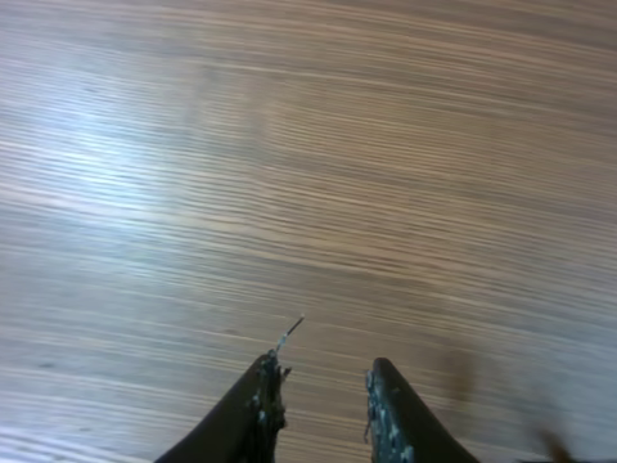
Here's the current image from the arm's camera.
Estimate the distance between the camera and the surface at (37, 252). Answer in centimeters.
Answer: In this image, the depth of the surface at (37, 252) is roughly 23.8 cm.
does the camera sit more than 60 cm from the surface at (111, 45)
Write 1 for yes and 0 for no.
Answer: 0
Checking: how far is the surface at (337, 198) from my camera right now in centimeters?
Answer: Looking through the camera, the surface at (337, 198) is about 23.3 cm away.
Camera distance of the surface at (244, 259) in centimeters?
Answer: The surface at (244, 259) sits 23.3 cm from the camera.
